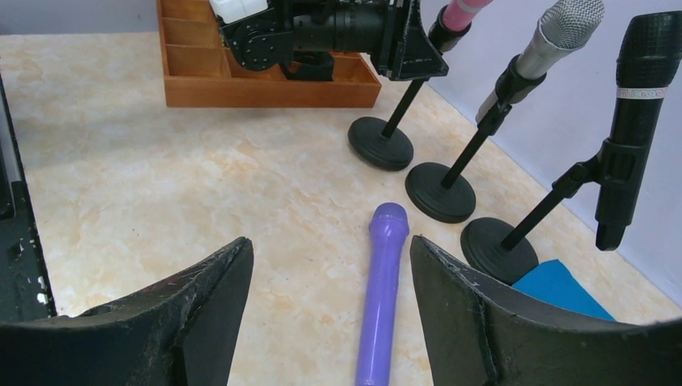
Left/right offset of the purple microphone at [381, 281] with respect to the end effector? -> 4.7 cm to the right.
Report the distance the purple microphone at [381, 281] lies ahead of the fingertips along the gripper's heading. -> 8.7 cm.
